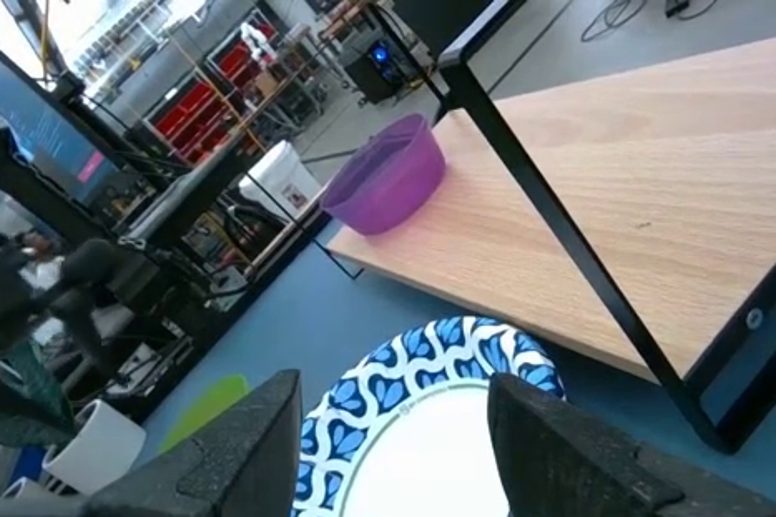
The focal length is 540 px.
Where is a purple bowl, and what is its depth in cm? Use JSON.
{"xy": [386, 182], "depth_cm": 44.7}
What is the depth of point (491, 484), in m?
0.26
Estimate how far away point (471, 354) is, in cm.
29.6
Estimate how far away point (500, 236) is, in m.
0.34
